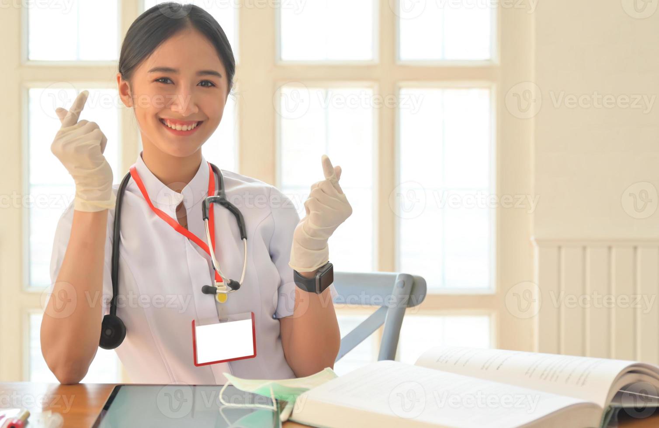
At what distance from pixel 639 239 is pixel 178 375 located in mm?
2174

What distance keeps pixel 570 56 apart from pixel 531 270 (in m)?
0.98

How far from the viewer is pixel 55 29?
279 centimetres

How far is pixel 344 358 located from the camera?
9.54ft

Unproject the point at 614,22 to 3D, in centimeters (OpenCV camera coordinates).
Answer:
(127, -85, 255)

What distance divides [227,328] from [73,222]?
352 millimetres

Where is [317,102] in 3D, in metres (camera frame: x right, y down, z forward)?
(-0.06, -0.53, 2.75)

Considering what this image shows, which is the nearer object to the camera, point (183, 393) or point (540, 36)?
point (183, 393)

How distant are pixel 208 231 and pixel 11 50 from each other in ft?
6.75

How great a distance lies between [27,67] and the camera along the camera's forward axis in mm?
2664

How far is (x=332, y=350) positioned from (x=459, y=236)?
1.68 metres

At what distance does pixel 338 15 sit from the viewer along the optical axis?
278 centimetres

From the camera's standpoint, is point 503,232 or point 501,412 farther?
point 503,232

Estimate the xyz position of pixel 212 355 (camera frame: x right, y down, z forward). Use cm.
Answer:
(-22, 27, 108)

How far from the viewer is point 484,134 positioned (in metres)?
2.77

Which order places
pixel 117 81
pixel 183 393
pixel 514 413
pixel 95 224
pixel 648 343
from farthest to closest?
pixel 648 343
pixel 117 81
pixel 95 224
pixel 183 393
pixel 514 413

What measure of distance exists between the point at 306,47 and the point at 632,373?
229 centimetres

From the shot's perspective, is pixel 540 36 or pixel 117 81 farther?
pixel 540 36

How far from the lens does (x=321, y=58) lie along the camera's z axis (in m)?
2.78

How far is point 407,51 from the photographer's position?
276 centimetres

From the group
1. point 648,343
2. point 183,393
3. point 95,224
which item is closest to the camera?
point 183,393

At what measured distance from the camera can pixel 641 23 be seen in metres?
2.55

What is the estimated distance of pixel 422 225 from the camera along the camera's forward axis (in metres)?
2.78
